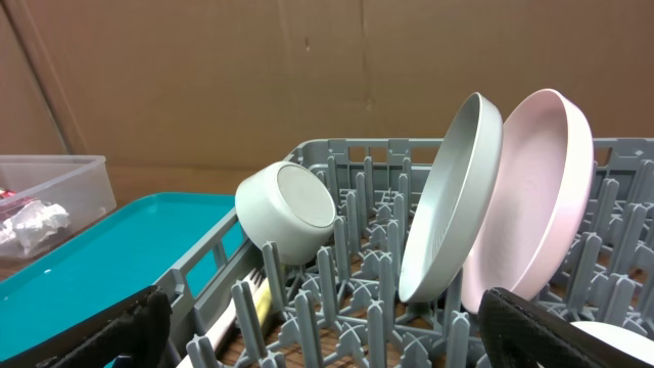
- Test item: indicate whether the small bowl seen at [284, 203] is located left or right of the gripper.
(A) left
(B) right
- (A) left
- How far away from the fingertips is the white fork?
(A) 1.1 inches
(B) 4.6 inches
(C) 2.3 inches
(D) 9.2 inches
- (D) 9.2 inches
- Guess how far the small bowl seen at [284, 203] is from the lens.
(A) 20.4 inches
(B) 12.6 inches
- (B) 12.6 inches
- State the distance between the gripper fingertips and the whitish-pink plate seen at [539, 199].
(A) 9.2 inches
(B) 14.0 inches
- (A) 9.2 inches
